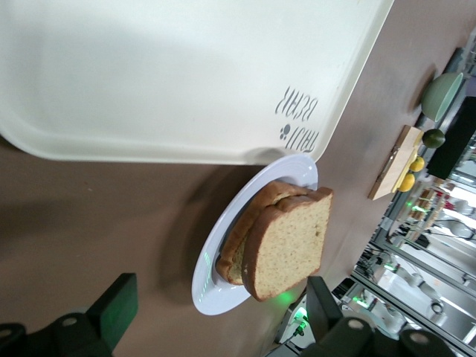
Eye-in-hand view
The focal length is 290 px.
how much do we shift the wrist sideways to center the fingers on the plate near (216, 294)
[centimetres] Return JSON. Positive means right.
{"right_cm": -1.8}
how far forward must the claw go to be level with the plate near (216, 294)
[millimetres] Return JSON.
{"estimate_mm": 163}
